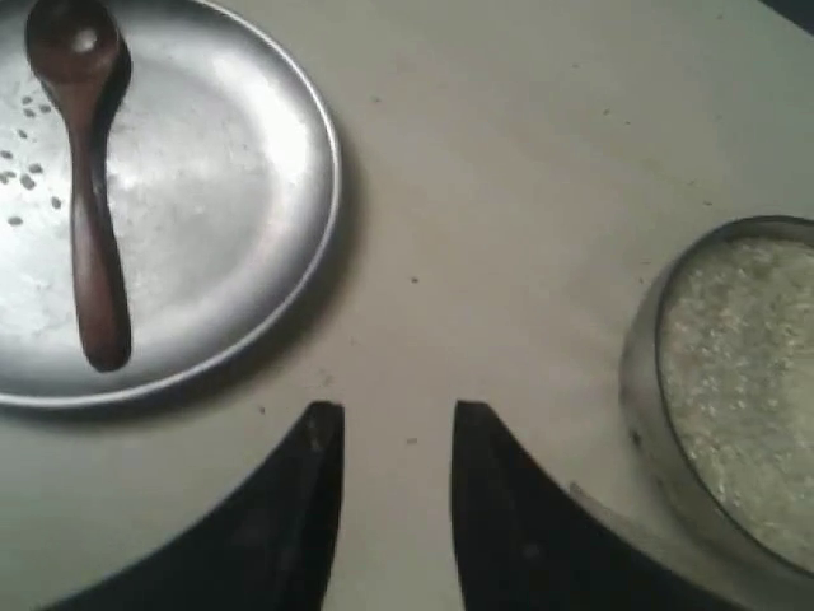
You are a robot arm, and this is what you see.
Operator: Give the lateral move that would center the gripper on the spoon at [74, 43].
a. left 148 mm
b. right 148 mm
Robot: a
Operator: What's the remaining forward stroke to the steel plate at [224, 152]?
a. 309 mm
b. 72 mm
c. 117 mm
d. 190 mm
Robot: d
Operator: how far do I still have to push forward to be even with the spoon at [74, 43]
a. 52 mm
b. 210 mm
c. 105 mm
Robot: b
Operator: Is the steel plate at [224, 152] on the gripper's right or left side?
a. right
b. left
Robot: b
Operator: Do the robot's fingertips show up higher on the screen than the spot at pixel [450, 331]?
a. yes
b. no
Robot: b
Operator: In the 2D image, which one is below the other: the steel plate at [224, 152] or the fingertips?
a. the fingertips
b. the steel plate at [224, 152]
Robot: a
